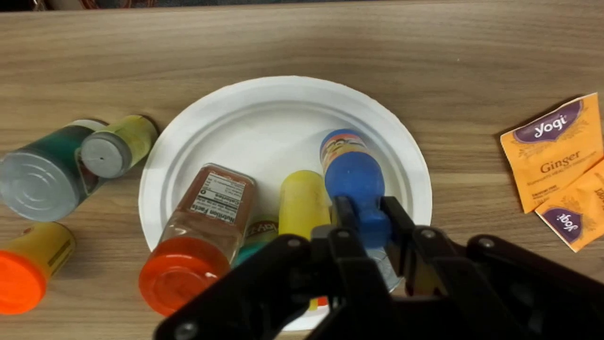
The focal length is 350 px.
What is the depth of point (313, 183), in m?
0.245
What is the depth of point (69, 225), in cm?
28.1
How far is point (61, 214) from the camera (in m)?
0.203
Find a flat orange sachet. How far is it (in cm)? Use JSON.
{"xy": [549, 162], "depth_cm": 25.8}
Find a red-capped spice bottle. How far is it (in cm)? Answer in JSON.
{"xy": [220, 195], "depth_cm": 22.3}
